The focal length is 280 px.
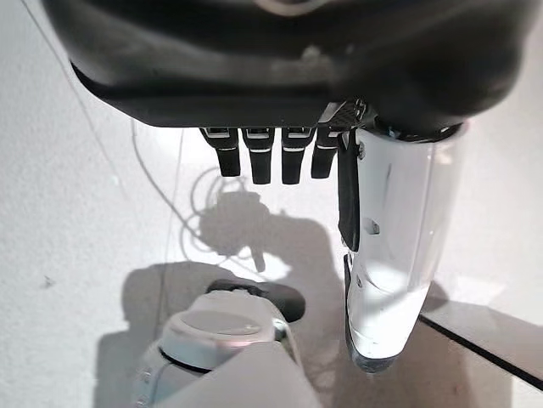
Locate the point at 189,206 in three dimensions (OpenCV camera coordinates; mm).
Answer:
(-166, 14, 514)

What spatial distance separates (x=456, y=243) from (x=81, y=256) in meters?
0.69

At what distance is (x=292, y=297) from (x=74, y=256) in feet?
1.26

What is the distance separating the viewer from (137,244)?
49.0 cm

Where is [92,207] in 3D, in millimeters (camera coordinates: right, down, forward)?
(-330, 15, 492)

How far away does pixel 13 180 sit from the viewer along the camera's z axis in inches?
18.94

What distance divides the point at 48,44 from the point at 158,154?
30.9cm

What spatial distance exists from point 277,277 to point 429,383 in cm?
33.9

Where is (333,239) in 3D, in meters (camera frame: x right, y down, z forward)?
(0.105, 0.078, 0.536)

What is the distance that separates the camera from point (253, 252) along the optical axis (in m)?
0.51

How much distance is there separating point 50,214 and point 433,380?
749 mm

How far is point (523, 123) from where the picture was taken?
61.4 centimetres

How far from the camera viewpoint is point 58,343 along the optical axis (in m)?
0.45

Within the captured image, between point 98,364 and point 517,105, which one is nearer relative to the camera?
point 98,364

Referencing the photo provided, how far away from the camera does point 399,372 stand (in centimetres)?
50.0

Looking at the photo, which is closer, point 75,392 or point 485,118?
point 75,392

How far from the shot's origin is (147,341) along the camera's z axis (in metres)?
0.46

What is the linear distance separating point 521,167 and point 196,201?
694mm

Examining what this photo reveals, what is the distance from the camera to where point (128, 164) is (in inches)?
20.28

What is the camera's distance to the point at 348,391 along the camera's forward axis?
19.07 inches
